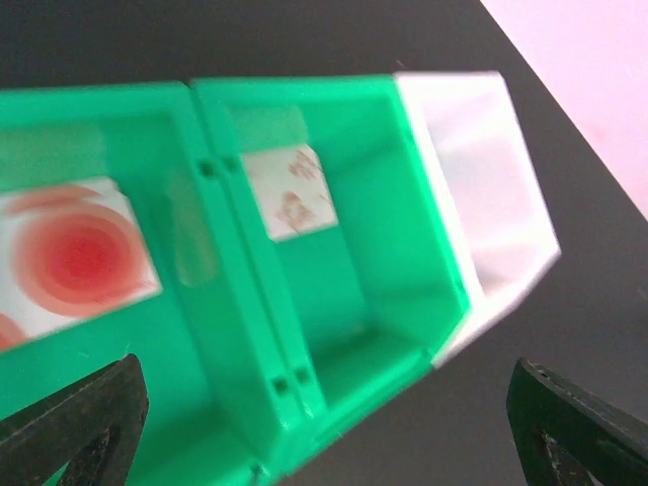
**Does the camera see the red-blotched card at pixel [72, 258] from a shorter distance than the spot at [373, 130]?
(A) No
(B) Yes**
B

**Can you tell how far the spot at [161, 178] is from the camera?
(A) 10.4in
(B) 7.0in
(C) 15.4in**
B

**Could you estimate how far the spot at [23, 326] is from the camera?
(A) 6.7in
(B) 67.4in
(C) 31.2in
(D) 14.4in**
A

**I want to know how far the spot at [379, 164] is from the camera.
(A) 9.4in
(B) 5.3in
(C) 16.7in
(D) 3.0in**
A

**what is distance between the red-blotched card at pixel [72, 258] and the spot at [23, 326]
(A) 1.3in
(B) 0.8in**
A

